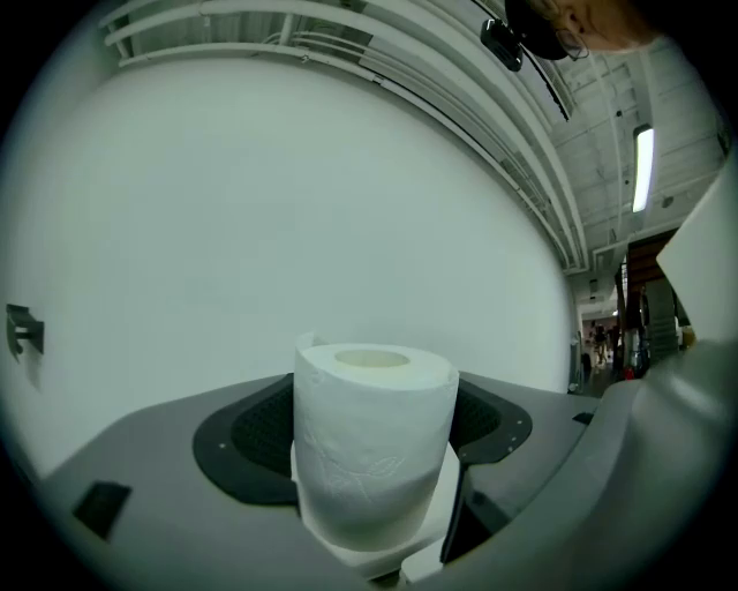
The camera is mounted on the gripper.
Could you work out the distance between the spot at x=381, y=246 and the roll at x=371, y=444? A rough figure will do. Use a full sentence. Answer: The real-world distance between the spot at x=381, y=246 and the roll at x=371, y=444 is approximately 0.45 meters.
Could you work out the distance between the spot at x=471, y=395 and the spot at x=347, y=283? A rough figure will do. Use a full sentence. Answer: The real-world distance between the spot at x=471, y=395 and the spot at x=347, y=283 is approximately 0.36 meters.
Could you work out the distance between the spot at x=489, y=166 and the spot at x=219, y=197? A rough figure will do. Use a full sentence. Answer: The real-world distance between the spot at x=489, y=166 and the spot at x=219, y=197 is approximately 1.75 meters.
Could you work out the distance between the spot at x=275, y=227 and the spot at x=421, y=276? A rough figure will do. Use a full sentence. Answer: The real-world distance between the spot at x=275, y=227 and the spot at x=421, y=276 is approximately 0.41 meters.
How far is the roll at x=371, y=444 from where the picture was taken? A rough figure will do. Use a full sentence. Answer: The camera sees the roll at x=371, y=444 at a depth of 0.06 meters.
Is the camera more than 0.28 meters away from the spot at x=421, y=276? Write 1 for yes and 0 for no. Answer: 1
